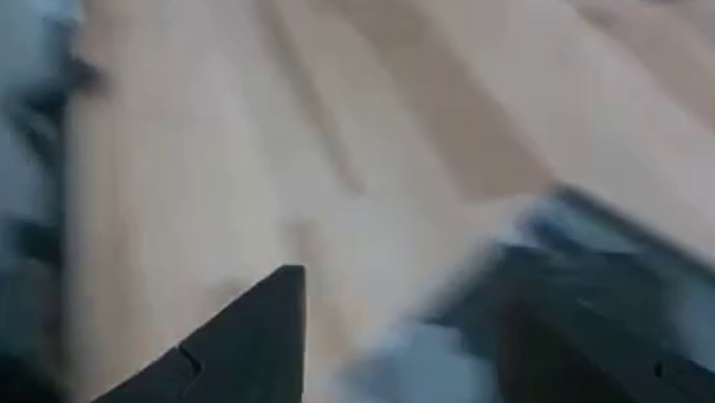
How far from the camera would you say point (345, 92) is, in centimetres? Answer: 38.0
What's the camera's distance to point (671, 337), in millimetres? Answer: 256
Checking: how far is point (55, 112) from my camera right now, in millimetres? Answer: 384
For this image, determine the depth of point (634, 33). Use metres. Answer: 0.401
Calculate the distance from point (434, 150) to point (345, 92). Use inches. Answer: 2.8
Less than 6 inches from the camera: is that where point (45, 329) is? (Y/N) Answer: N
